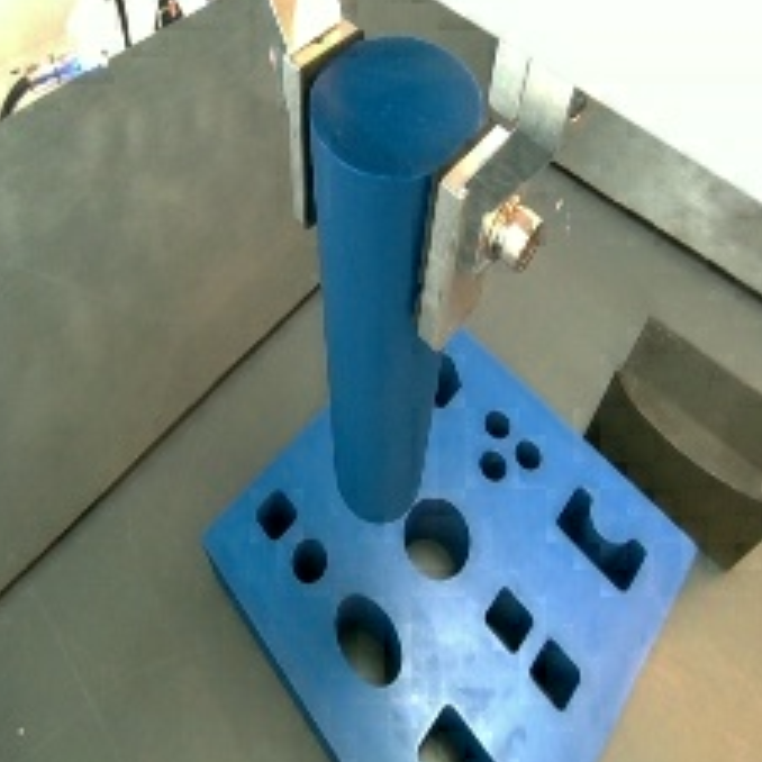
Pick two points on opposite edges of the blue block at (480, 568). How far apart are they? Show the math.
True size ≈ 22.5 cm
Endpoints: (322, 732), (591, 453)
Size in the image = √((591 - 322)² + (732 - 453)²) = 388 px
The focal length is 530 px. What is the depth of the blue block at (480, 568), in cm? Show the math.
Depth = focal length · true size / size in the image = 530 · 22.5 / 388 = 30.7 cm
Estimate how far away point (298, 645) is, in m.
0.306
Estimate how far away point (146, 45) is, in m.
0.423
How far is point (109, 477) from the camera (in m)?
0.404
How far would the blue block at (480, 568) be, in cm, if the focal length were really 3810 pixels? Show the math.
Depth = focal length · true size / size in the image = 3810 · 22.5 / 388 = 220.9 cm
